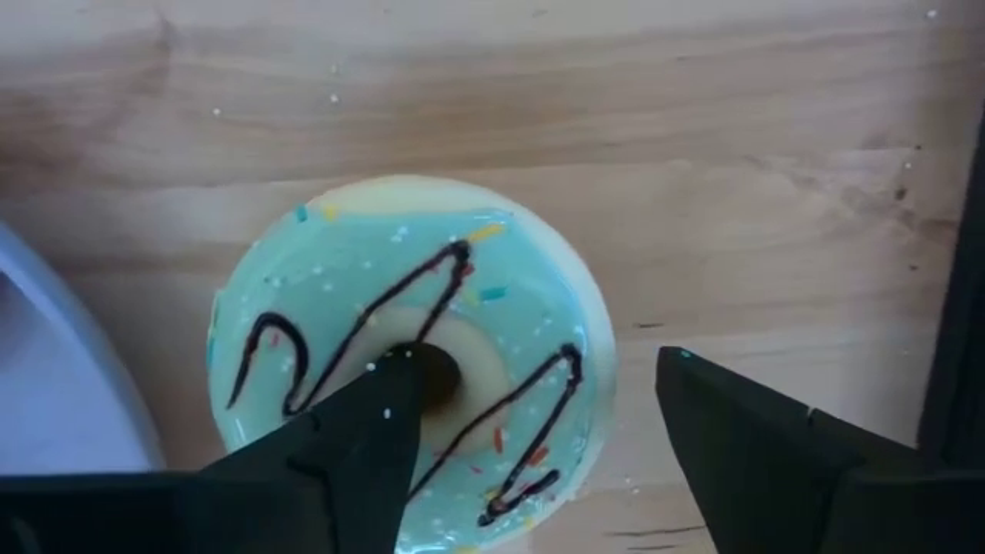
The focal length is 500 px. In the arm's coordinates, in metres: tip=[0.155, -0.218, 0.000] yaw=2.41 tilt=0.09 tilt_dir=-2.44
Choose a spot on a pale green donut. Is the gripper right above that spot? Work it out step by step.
Pale green donut: pixel (516, 316)
Going straight down, the gripper lands at: (539, 366)
Gap right in the picture ~ -0.005 m
Gap up in the picture ~ 0.017 m
Picture right, in the arm's axes = (cos(yaw), sin(yaw)) = (cos(2.41), sin(2.41)) = (-0.744, 0.668)
Picture up, in the arm's axes = (-sin(yaw), cos(yaw)) = (-0.668, -0.744)
Move = gap right * picture right + gap up * picture up = -0.005 * (-0.744, 0.668) + 0.017 * (-0.668, -0.744) = (-0.008, -0.016) m
New position = tip + move = (0.155, -0.218) + (-0.008, -0.016) = (0.147, -0.234) m
Distance to move = sqrt((-0.008)**2 + (-0.016)**2) = 0.018 m
Lined up (within 0.02 m)? 0.018 < 0.02, so yes
